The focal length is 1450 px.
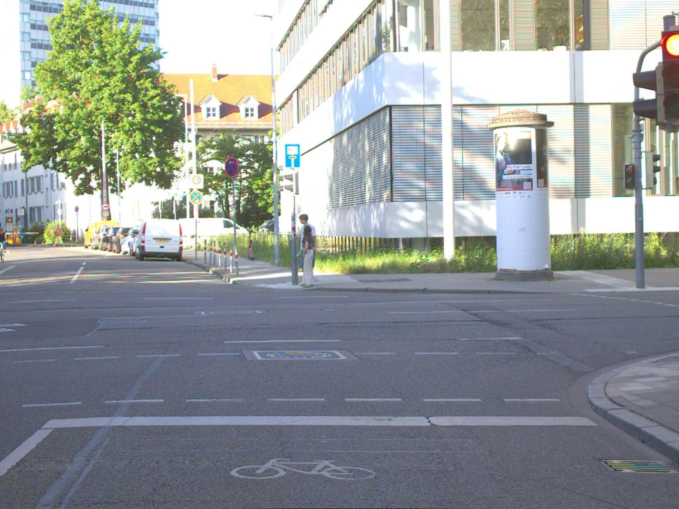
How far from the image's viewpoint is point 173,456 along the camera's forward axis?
32.1 feet

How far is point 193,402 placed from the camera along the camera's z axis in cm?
1253

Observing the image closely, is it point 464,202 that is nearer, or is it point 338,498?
point 338,498

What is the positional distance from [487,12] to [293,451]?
43522 mm

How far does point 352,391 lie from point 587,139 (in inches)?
1399

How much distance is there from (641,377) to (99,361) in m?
6.00

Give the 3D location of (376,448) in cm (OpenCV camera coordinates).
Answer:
(26, 136, 1029)

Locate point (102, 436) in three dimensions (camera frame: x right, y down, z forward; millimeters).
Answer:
(-1753, 1333, 10741)

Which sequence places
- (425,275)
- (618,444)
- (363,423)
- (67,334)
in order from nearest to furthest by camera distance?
(618,444) < (363,423) < (67,334) < (425,275)

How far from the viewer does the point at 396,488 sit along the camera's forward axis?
28.6ft

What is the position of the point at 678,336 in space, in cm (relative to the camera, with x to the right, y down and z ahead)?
(452, 108, 1940)

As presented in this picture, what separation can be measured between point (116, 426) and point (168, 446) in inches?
42.8

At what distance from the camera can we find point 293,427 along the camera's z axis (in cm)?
1130

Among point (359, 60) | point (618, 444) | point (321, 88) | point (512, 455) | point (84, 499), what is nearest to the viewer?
point (84, 499)

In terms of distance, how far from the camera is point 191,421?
11.4 meters

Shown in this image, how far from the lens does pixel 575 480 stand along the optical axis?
902 cm

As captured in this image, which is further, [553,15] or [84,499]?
[553,15]

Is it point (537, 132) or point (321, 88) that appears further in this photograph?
point (321, 88)

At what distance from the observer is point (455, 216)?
4712 centimetres

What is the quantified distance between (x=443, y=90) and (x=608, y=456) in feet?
123

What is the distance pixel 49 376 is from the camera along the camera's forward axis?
590 inches

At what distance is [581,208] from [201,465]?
39.2 metres

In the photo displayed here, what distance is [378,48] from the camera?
5376 cm
